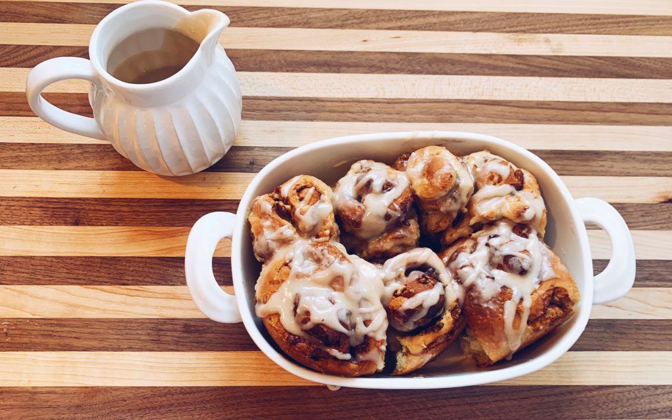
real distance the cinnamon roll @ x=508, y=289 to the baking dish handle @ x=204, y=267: 21 cm
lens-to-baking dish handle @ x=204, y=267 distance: 61 cm
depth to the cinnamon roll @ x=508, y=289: 61 cm
